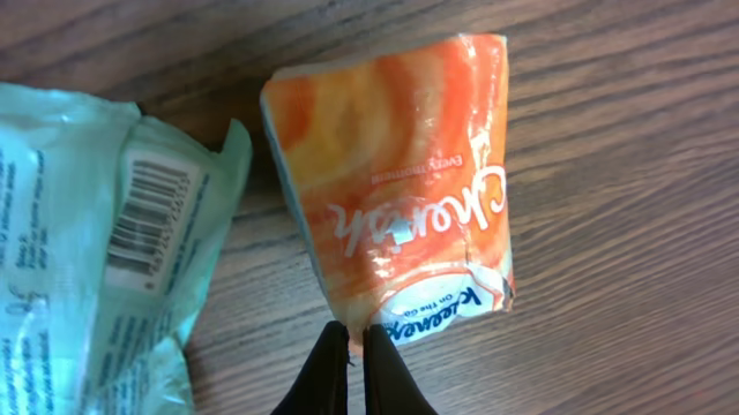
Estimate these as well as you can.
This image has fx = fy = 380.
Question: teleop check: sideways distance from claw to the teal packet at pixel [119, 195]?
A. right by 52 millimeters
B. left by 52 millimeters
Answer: B.

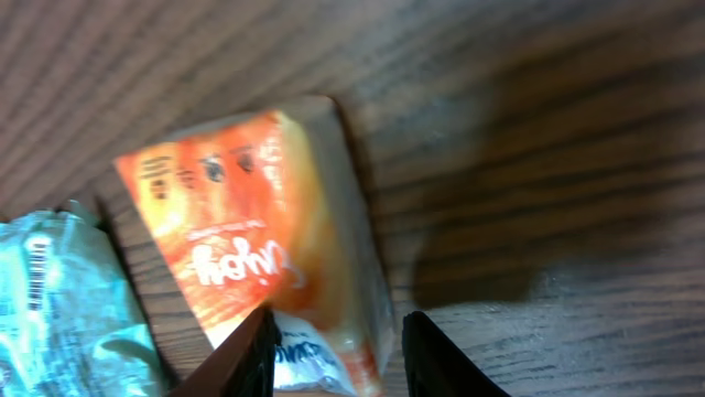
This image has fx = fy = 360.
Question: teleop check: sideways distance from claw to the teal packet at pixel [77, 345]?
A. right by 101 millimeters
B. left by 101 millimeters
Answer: B.

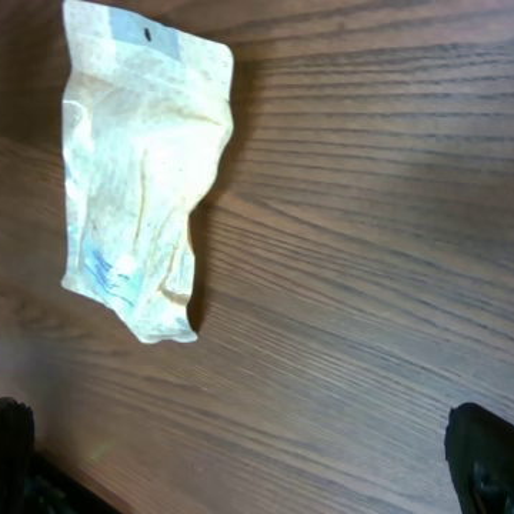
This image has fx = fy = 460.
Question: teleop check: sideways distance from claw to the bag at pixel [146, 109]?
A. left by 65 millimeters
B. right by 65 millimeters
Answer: A.

